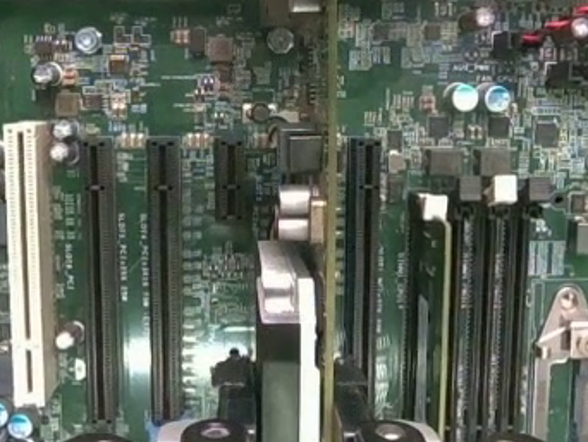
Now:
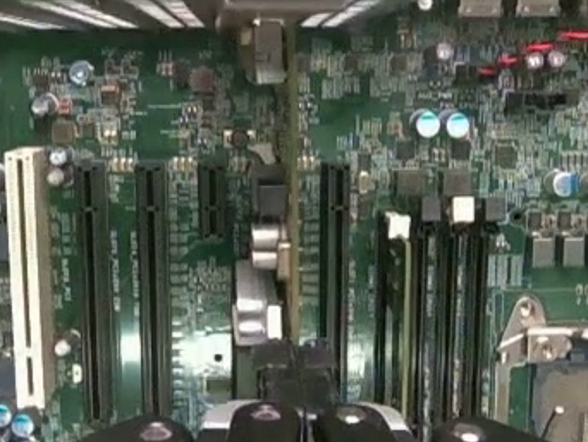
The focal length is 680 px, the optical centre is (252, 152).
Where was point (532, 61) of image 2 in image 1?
[579, 28]
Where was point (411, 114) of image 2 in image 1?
[446, 87]
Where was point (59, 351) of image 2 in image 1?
[61, 344]
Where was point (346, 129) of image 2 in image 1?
[375, 104]
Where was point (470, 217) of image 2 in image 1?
[512, 197]
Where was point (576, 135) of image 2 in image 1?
out of view
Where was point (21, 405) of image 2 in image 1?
[19, 403]
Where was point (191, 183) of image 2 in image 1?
[207, 161]
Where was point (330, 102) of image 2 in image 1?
[358, 73]
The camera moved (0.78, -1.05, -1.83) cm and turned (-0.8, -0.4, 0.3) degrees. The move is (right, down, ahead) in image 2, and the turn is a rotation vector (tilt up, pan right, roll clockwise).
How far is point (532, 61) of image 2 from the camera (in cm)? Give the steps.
In image 1: (579, 28)
Lens distortion: small
With the camera's turn undone = (579, 28) rotated by (0.8, 0.4, -0.3) degrees = (585, 16)
Parallax in x = 585 - 532 = 53 px
Pixels from centre = 585 - 252 = 333 px
Depth = (focal length · move right - pixels from centre · move ahead) / parallax = (680 · 0.78 - 333 · (-1.83)) / 53 = (530.4 - (-609.39)) / 53 = 1139.79 / 53 = 21.5 cm
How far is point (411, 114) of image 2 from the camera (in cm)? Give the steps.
In image 1: (446, 87)
Lens distortion: small
With the camera's turn undone = (446, 87) rotated by (0.8, 0.4, -0.3) degrees = (451, 76)
Parallax in x = 451 - 411 = 40 px
Pixels from centre = 451 - 252 = 199 px
Depth = (focal length · move right - pixels from centre · move ahead) / parallax = (680 · 0.78 - 199 · (-1.83)) / 40 = (530.4 - (-364.17)) / 40 = 894.57 / 40 = 22.4 cm
